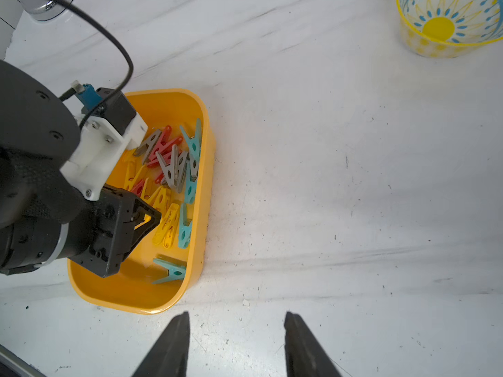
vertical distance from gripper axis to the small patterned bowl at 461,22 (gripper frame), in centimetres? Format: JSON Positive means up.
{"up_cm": 13.9}
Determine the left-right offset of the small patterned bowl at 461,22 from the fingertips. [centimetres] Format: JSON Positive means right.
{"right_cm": 26.7}
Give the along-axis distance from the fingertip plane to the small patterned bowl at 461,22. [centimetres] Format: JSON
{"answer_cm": 27.5}
